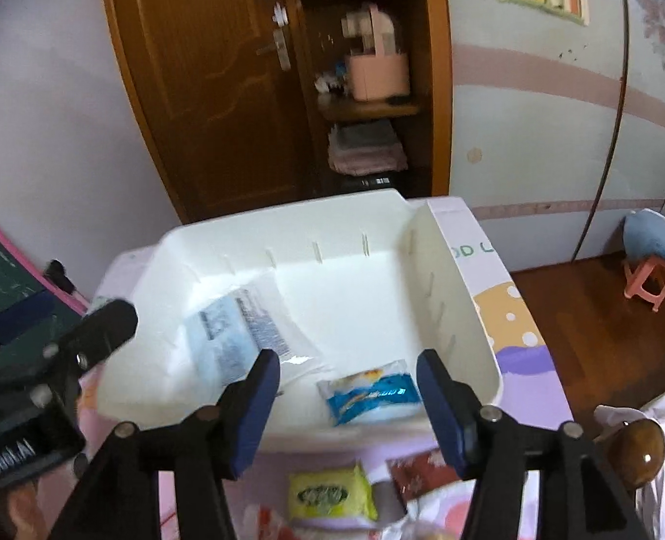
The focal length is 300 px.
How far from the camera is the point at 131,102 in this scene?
1054mm

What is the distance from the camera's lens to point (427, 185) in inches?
33.70

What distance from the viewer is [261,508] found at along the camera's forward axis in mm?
138

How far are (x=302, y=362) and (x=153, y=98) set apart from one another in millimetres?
1509

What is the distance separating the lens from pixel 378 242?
35.3cm

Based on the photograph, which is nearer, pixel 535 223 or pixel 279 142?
pixel 535 223

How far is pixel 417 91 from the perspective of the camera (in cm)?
71.7

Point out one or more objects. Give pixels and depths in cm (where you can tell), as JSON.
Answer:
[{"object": "yellow packet", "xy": [329, 497], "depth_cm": 17.2}, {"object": "small blue-and-white packet", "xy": [371, 397], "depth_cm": 21.5}, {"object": "pink stool", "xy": [648, 283]}, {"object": "white plastic bin", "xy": [453, 312], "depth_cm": 22.6}, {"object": "brown knob", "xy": [639, 449]}, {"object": "dark red packet", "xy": [420, 470], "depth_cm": 17.8}]

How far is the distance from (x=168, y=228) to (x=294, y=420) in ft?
5.049

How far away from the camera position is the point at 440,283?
0.255 meters

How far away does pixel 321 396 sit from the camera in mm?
246

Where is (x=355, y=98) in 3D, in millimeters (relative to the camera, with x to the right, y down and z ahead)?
(64, -538, 817)

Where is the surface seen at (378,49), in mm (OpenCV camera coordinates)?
(123, -635, 676)

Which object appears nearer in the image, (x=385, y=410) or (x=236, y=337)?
(x=385, y=410)

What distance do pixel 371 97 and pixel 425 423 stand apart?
0.888 metres

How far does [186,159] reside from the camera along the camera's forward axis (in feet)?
4.412

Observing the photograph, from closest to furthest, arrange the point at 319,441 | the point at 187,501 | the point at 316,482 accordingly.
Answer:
the point at 187,501 → the point at 319,441 → the point at 316,482

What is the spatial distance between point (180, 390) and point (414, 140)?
0.927m
